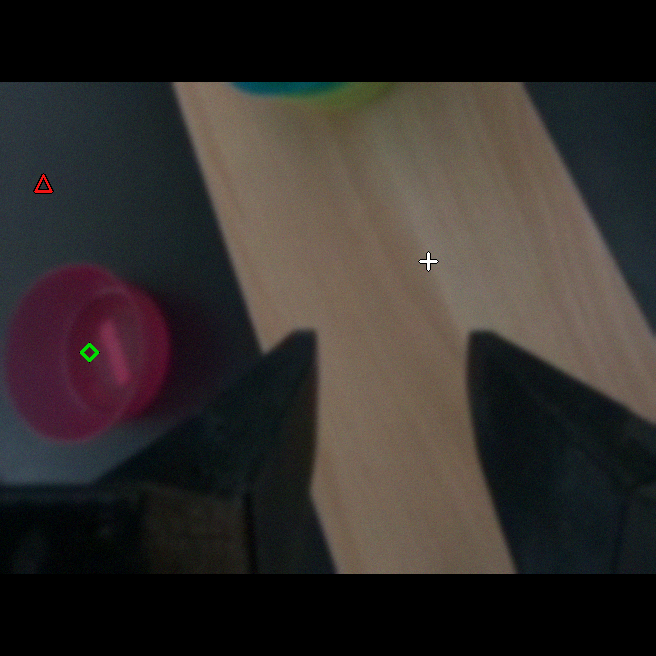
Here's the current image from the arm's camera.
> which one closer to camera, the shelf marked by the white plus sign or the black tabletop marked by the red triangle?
the shelf
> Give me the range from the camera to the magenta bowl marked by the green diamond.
46.6 centimeters
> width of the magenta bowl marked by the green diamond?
12.0 centimeters
